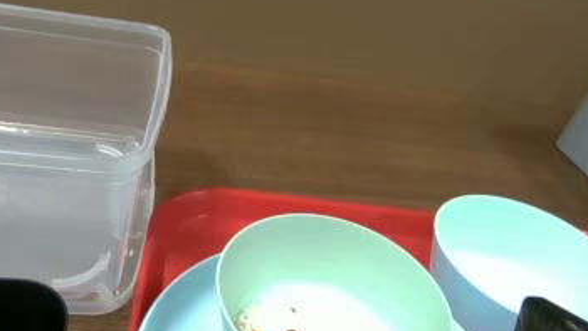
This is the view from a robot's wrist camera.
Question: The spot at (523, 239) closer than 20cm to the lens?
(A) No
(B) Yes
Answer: A

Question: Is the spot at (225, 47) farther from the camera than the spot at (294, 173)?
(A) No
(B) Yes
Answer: B

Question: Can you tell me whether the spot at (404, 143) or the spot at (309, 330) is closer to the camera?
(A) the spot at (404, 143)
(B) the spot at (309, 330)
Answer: B

